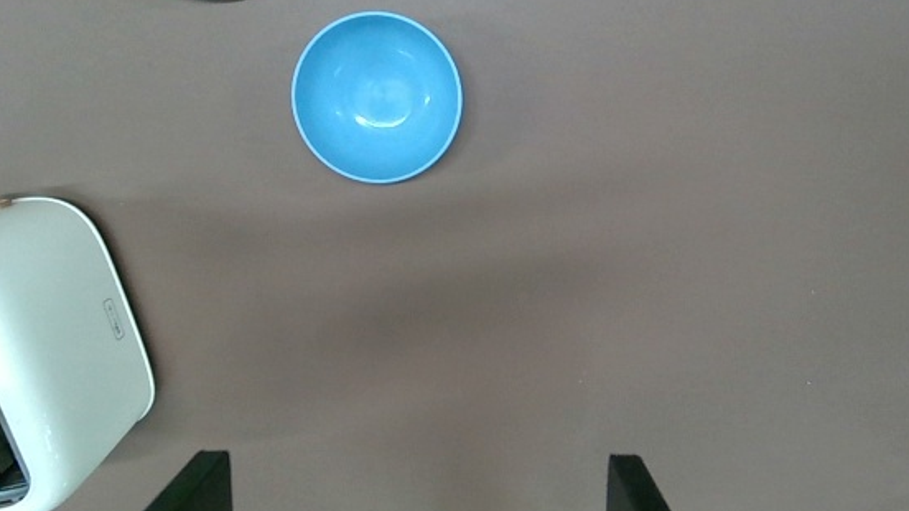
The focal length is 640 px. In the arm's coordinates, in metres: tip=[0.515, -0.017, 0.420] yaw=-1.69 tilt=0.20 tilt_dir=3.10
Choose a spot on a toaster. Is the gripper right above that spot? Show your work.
Toaster: at (41, 379)
Where the gripper would land: (442, 160)
Gap right in the image ~ -0.297 m
Gap up in the image ~ -0.128 m
Image right, in the arm's axes = (cos(yaw), sin(yaw)) = (cos(-1.69), sin(-1.69)) = (-0.119, -0.993)
Image up, in the arm's axes = (-sin(yaw), cos(yaw)) = (0.993, -0.119)
Move = gap right * image right + gap up * image up = -0.297 * (-0.119, -0.993) + (-0.128) * (0.993, -0.119) = (-0.092, 0.310) m
Goal = tip + move = (0.515, -0.017) + (-0.092, 0.310) = (0.423, 0.293) m
Distance to move = sqrt((-0.092)**2 + 0.310**2) = 0.323 m
Lined up (within 0.02 m)? 0.323 >= 0.02, so no
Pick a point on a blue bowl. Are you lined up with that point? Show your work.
Blue bowl: at (376, 79)
Where the gripper would land: (442, 160)
Gap right in the image ~ -0.054 m
Gap up in the image ~ 0.072 m
Image right, in the arm's axes = (cos(yaw), sin(yaw)) = (cos(-1.69), sin(-1.69)) = (-0.119, -0.993)
Image up, in the arm's axes = (-sin(yaw), cos(yaw)) = (0.993, -0.119)
Move = gap right * image right + gap up * image up = -0.054 * (-0.119, -0.993) + 0.072 * (0.993, -0.119) = (0.078, 0.045) m
Goal = tip + move = (0.515, -0.017) + (0.078, 0.045) = (0.593, 0.028) m
Distance to move = sqrt(0.078**2 + 0.045**2) = 0.090 m
Lined up (within 0.02 m)? 0.090 >= 0.02, so no
